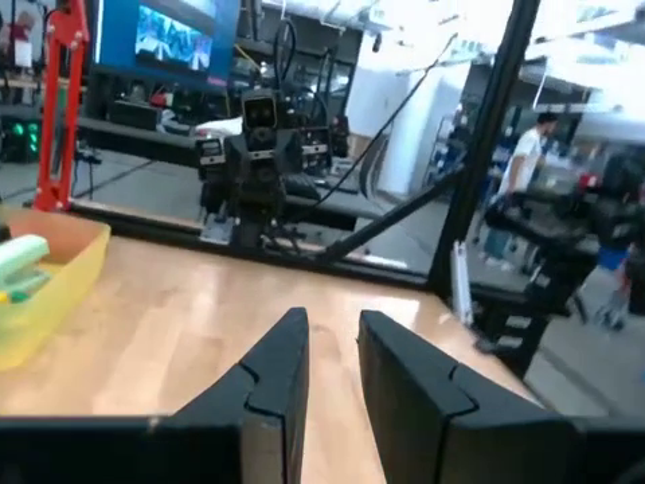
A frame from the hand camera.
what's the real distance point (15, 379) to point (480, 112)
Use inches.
29.6 in

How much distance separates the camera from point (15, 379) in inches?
13.3 in

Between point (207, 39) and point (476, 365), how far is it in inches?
48.9 in

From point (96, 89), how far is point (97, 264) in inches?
27.2 in

